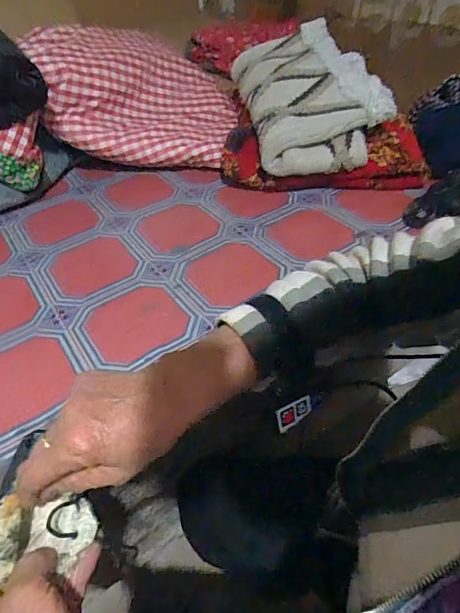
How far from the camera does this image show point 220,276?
632mm

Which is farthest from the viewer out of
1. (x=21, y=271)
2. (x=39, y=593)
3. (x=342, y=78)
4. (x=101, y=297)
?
(x=342, y=78)

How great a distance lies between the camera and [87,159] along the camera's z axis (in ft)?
2.913

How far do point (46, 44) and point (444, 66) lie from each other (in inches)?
33.00

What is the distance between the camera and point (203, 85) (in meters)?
1.011

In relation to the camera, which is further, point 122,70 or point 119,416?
point 122,70

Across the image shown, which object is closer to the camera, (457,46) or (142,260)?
(142,260)

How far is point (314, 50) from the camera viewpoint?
86.2 cm

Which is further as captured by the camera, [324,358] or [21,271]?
[21,271]

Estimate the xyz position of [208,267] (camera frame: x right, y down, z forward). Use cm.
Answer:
(-3.5, -6.3, 64.8)

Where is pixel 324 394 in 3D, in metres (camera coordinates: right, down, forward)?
(0.086, 0.080, 0.366)

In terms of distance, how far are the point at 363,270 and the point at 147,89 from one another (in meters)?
0.797

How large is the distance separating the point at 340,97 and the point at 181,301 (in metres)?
0.494

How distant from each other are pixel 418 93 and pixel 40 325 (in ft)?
2.961

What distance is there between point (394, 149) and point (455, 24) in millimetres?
312

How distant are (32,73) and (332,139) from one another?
1.782ft

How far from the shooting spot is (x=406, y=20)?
38.45 inches

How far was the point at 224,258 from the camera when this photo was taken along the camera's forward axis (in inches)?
26.03

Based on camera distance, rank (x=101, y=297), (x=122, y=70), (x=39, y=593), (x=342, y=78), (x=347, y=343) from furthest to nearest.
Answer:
(x=122, y=70), (x=342, y=78), (x=101, y=297), (x=347, y=343), (x=39, y=593)

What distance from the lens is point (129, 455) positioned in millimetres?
280

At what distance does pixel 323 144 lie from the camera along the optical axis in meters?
0.730

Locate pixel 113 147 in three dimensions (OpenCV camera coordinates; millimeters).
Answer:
(-238, -323, 820)

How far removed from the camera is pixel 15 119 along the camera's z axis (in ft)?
2.362
